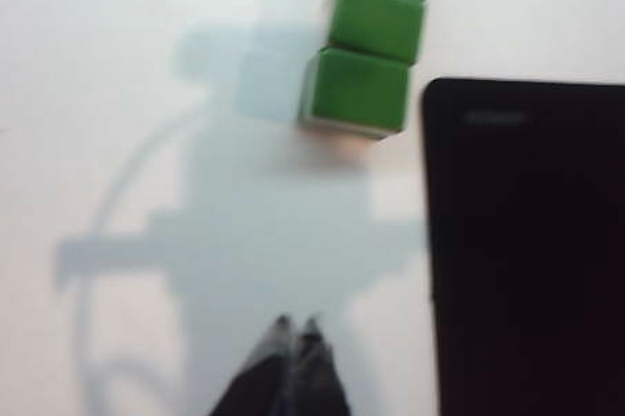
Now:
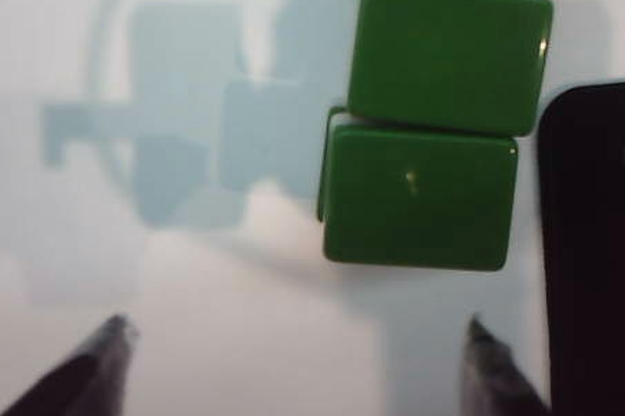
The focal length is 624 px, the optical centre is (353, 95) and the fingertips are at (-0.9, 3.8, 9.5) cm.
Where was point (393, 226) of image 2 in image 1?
[347, 100]
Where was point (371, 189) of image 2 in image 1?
[338, 78]
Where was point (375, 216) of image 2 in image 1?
[339, 93]
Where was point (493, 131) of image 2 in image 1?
[397, 57]
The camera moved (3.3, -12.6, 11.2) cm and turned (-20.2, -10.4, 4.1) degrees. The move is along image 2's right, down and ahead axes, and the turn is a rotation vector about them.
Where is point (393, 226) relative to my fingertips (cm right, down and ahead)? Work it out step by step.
Same point in image 1: (347, 100)
Lens distortion: small
Corrected for the turn = (347, 100) rotated by (20.2, 10.4, -4.1) degrees = (458, -135)
Disparity in y = -135 - 226 = -361 px
Pixels from centre = -135 - 95 = -230 px
Depth = (focal length * move down - pixels from centre * move ahead) / disparity = (624 * (-12.6) - (-230) * 11.2) / (-361) = (-7862.4 - (-2576)) / (-361) = -5286.4 / (-361) = 14.6 cm
Right of the camera = (x - centre x) * depth / focal length = (393 - 353) * 14.6 / 624 = 0.9 cm
Down from the camera = (y - centre y) * depth / focal length = (226 - 95) * 14.6 / 624 = 3.1 cm
From the fingertips = (right, down, depth) - fingertips = (0.9, 3.1, 14.6) - (-0.9, 3.8, 9.5) = (1.8, -0.7, 5.1) cm
Between the fingers? no
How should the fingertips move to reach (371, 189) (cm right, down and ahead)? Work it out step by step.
Same point in image 1: (338, 78)
Lens distortion: small
Corrected for the turn = (338, 78) rotated by (20.2, 10.4, -4.1) degrees = (447, -159)
Disparity in y = -159 - 189 = -348 px
Pixels from centre = -159 - 95 = -254 px
Depth = (focal length * move down - pixels from centre * move ahead) / disparity = (624 * (-12.6) - (-254) * 11.2) / (-348) = (-7862.4 - (-2844.8)) / (-348) = -5017.6 / (-348) = 14.4 cm
Right of the camera = (x - centre x) * depth / focal length = (371 - 353) * 14.4 / 624 = 0.4 cm
Down from the camera = (y - centre y) * depth / focal length = (189 - 95) * 14.4 / 624 = 2.2 cm
From the fingertips = (right, down, depth) - fingertips = (0.4, 2.2, 14.4) - (-0.9, 3.8, 9.5) = (1.3, -1.6, 4.9) cm
Between the fingers? no
